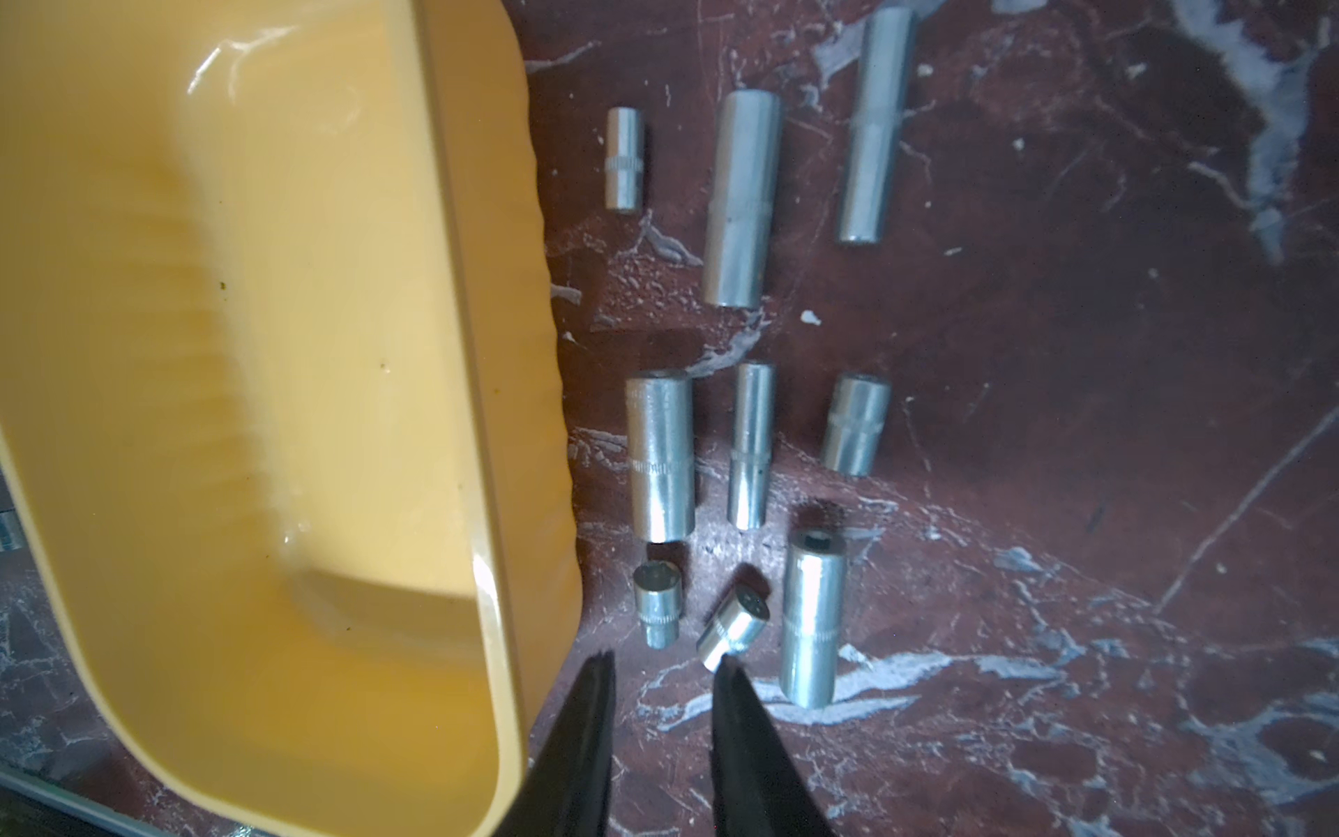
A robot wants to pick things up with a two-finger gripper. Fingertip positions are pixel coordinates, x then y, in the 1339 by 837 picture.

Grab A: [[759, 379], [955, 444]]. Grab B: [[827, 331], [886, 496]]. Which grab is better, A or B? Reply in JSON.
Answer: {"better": "B", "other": "blocked"}

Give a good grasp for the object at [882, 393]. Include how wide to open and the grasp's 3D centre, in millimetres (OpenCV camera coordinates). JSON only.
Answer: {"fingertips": [[835, 348], [865, 485]], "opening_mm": 38, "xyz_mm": [55, 2, 134]}

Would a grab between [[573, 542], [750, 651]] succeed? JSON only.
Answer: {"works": false, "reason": "blocked"}

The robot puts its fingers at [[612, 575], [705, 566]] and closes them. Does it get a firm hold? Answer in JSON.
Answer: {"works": true}

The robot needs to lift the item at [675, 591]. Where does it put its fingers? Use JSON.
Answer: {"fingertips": [[614, 621], [716, 575]]}

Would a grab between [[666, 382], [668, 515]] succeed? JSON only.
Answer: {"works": false, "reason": "too_narrow"}

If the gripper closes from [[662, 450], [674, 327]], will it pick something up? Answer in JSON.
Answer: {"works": false, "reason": "finger_hits_object"}

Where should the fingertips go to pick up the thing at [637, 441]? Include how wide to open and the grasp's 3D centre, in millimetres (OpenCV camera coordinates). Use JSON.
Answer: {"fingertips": [[606, 446], [732, 455]], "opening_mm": 41, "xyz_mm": [3, 11, 149]}

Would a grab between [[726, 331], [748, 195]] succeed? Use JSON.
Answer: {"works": false, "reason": "finger_hits_object"}

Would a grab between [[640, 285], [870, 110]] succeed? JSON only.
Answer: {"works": false, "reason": "blocked"}

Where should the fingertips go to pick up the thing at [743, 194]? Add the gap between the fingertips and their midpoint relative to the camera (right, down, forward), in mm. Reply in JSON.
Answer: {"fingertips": [[702, 350], [789, 47]], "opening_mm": 75, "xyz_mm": [23, -51, 129]}

